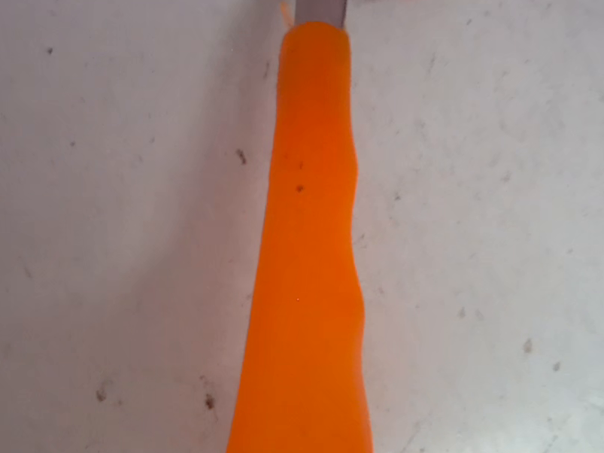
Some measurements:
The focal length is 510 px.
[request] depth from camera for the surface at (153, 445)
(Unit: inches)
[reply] 5.3
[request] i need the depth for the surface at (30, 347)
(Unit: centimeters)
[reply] 13.6
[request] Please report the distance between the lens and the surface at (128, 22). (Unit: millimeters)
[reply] 145
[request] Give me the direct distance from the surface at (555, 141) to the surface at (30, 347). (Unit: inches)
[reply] 6.1
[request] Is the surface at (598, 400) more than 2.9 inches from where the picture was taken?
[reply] Yes
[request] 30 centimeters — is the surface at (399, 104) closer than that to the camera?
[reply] Yes
